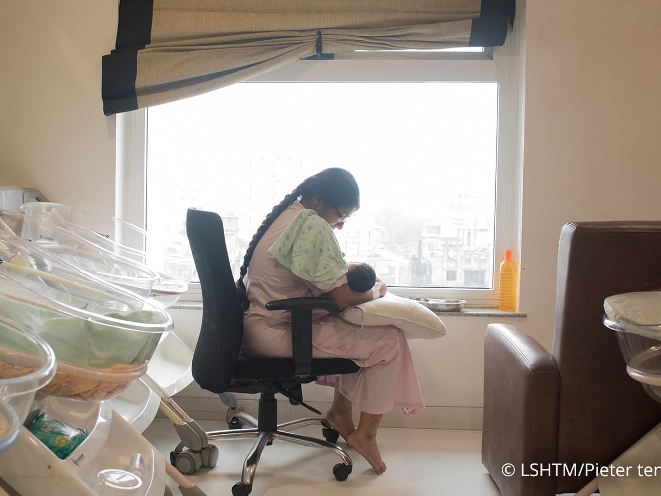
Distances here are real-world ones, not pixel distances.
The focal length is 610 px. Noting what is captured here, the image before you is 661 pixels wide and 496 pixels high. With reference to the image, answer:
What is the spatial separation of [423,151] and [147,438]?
189 cm

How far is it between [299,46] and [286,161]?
573 millimetres

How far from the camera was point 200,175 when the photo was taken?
3.11 m

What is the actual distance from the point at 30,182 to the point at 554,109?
252 cm

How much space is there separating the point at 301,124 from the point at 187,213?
115cm

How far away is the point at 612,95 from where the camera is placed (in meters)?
2.82

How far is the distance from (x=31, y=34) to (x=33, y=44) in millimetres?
48

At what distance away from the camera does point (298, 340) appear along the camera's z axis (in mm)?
2171

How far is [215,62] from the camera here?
2.81 meters

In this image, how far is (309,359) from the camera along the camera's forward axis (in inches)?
86.2

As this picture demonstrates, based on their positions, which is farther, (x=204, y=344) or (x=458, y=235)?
(x=458, y=235)

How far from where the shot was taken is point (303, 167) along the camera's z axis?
3.10 meters

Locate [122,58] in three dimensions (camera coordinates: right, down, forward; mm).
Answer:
(-974, -888, 2808)

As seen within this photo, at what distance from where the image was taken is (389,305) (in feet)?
7.55

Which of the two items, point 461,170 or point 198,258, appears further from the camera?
point 461,170

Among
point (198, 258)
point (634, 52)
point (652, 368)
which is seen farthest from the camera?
point (634, 52)

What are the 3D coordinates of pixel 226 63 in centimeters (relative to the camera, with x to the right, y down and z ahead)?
(-49, -86, 282)

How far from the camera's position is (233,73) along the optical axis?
284 centimetres

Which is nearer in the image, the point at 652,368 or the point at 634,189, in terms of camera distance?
the point at 652,368

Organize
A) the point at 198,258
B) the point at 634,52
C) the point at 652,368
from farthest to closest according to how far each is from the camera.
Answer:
the point at 634,52 → the point at 198,258 → the point at 652,368

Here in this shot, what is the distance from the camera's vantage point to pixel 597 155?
9.32 feet

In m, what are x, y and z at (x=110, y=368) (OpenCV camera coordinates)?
(-0.44, 0.24, 1.19)

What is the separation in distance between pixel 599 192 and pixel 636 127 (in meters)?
0.33
